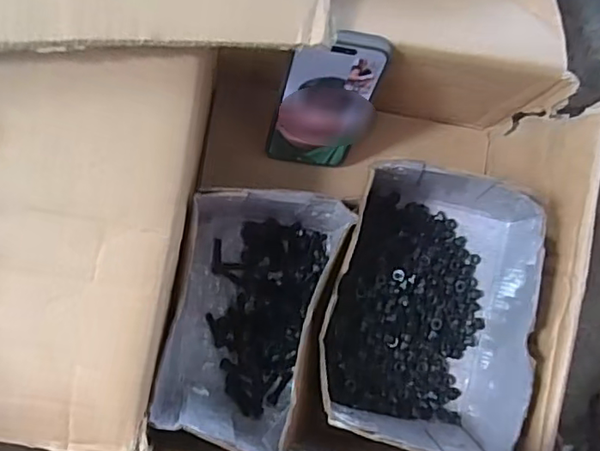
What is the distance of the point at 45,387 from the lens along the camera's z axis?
36.3 cm

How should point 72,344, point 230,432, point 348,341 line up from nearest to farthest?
point 72,344
point 230,432
point 348,341

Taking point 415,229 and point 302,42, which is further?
point 415,229

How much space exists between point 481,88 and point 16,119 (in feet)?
1.17

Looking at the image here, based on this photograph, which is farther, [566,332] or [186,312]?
[186,312]

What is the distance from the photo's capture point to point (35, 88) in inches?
14.82

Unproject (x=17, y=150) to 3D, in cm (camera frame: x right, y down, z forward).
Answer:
(-18.4, -4.9, 37.5)

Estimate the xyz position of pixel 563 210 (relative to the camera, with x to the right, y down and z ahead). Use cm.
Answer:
(20.9, -1.1, 46.7)

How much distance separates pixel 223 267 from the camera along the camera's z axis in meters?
0.51

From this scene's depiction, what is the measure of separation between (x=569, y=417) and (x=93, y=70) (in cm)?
53.8

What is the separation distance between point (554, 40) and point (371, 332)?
268 mm

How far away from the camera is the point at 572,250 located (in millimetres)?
448

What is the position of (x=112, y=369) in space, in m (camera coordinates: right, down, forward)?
(-0.121, 0.093, 0.369)

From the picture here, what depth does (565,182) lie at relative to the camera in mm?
475

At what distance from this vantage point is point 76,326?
36.8 cm

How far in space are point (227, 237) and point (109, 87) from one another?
0.18 meters

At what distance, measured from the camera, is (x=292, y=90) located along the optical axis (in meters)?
0.45

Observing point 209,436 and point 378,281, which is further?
point 378,281

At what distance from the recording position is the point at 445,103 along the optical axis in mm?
515

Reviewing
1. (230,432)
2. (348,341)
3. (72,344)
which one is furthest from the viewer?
(348,341)

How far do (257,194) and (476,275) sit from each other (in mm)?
223

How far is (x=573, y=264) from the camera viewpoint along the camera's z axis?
0.45m

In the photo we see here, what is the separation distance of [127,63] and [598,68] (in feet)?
1.55
